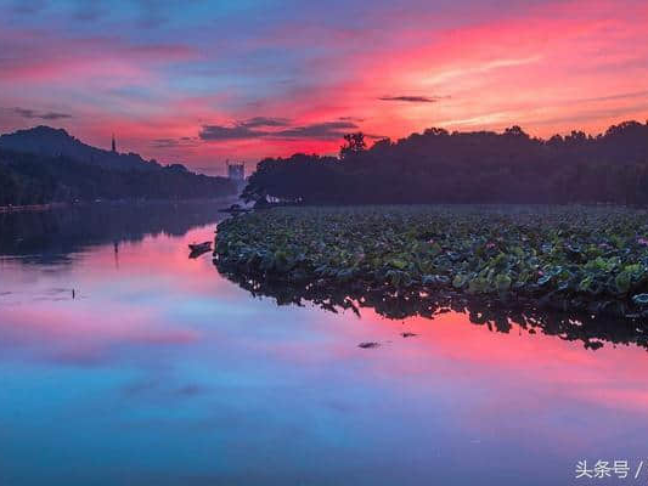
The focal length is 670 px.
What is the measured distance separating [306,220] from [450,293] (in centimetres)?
2230

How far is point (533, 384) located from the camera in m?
7.48

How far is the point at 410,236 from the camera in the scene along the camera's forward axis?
21583mm

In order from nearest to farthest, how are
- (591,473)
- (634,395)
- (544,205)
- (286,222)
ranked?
(591,473)
(634,395)
(286,222)
(544,205)

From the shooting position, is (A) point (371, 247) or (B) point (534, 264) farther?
(A) point (371, 247)

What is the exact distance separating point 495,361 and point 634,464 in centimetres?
327

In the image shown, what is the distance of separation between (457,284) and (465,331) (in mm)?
2350

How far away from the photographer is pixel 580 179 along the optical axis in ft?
232

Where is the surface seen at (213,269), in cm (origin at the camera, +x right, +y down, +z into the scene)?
(-342, 81, 2100)

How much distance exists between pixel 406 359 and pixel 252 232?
736 inches

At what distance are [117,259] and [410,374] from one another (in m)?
19.2

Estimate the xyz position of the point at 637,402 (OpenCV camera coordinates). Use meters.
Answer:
(3.18, 1.62, 6.76)

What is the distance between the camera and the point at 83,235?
40223 mm

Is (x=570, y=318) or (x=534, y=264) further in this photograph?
(x=534, y=264)

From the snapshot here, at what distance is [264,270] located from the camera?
1829 centimetres

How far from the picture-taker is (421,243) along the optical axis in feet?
58.3

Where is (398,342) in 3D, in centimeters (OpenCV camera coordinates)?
(107, 144, 974)

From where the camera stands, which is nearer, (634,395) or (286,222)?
(634,395)

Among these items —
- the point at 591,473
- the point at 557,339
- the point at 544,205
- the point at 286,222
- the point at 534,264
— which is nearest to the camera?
the point at 591,473

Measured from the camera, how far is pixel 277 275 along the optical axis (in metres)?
17.4

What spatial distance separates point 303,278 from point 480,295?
17.0 feet

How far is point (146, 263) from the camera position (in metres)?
24.0

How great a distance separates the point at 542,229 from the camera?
24.7 metres
